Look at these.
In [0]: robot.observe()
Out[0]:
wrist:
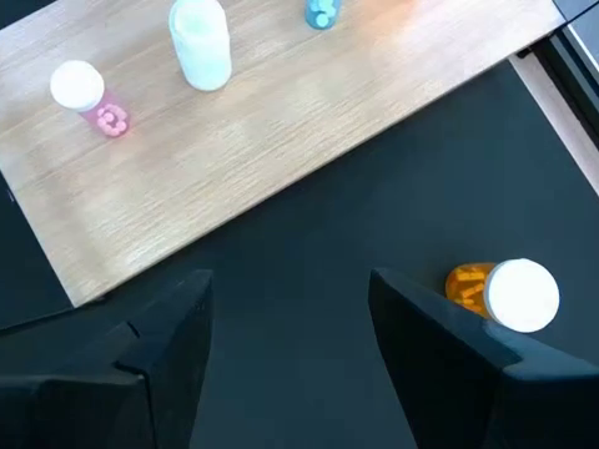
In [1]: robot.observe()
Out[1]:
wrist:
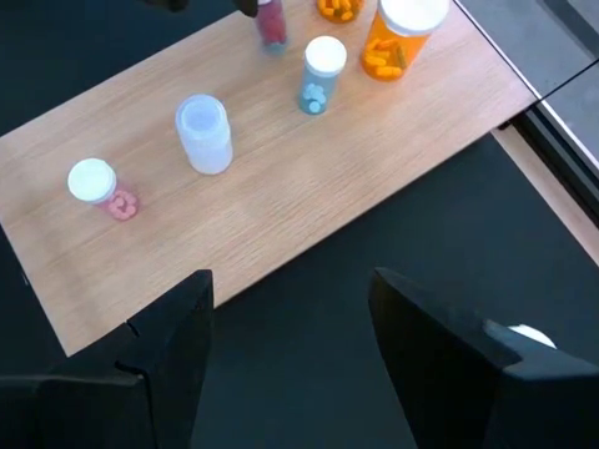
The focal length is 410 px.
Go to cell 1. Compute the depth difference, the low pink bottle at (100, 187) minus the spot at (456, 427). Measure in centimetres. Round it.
15
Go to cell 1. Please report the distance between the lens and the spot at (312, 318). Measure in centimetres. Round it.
32
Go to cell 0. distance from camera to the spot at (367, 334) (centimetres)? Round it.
32
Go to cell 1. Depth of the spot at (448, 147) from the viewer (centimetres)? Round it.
32
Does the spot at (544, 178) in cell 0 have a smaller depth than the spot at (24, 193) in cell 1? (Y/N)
N
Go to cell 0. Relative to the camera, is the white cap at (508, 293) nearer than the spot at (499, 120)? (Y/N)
Y
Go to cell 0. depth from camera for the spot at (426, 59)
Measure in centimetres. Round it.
30
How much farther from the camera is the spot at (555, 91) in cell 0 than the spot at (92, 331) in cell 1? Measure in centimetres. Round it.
9
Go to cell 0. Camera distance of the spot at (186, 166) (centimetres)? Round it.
27
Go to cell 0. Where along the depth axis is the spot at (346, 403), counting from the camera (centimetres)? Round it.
31
